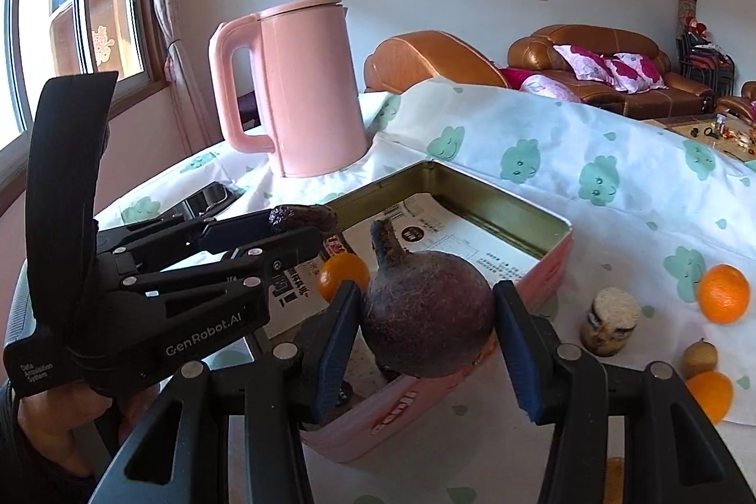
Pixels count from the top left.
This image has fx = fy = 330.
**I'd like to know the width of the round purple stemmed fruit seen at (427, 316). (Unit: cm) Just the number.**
4.2

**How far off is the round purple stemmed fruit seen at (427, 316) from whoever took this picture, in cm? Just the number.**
9.4

